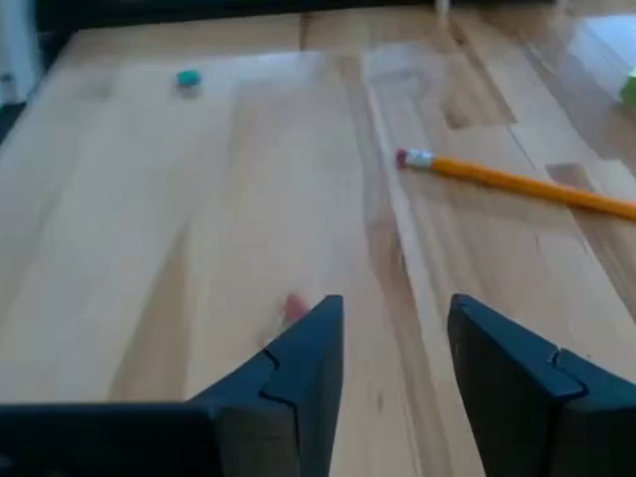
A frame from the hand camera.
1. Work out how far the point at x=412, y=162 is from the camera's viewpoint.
Its depth is about 0.233 metres.
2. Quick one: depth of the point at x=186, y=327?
It's roughly 0.186 metres from the lens.
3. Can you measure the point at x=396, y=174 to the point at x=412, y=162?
My estimate is 0.011 metres.
